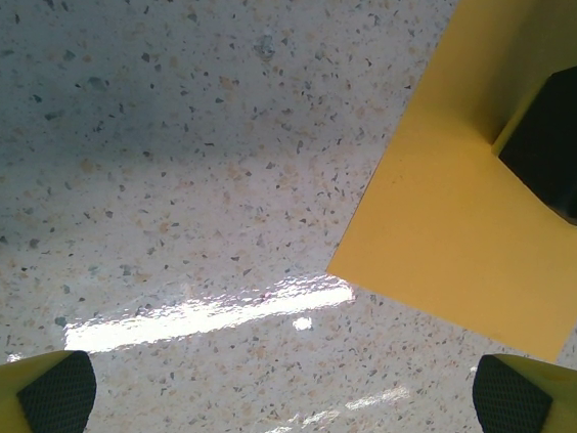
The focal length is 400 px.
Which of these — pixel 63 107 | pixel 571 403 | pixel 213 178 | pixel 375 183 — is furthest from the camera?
pixel 375 183

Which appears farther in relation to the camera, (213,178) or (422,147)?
(422,147)

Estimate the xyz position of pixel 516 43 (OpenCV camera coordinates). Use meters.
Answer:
(0.104, -0.079, 0.185)

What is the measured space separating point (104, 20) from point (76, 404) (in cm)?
10.5

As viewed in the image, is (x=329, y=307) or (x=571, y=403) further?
(x=329, y=307)

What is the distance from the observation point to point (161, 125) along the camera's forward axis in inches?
5.15

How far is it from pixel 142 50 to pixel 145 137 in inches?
1.05

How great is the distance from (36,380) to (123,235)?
67mm

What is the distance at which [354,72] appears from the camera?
0.508ft

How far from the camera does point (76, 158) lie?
123mm

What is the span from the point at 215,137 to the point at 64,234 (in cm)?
5.9

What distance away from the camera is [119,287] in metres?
0.14

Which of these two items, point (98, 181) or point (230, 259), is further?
point (230, 259)

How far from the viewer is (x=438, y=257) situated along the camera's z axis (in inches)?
7.74

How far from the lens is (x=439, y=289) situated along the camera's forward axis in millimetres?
202

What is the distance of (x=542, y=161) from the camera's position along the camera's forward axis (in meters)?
0.15

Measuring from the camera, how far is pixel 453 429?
23.6 centimetres

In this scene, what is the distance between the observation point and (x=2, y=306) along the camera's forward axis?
0.12 metres

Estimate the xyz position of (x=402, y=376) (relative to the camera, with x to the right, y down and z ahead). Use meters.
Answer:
(0.059, 0.083, 0.206)

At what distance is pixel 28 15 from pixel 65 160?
0.133 feet

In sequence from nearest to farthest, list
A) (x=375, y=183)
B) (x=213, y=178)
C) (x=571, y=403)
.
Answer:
(x=571, y=403) → (x=213, y=178) → (x=375, y=183)

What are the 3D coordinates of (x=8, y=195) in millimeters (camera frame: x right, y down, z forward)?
(-85, -7, 117)

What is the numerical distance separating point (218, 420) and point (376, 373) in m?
0.08
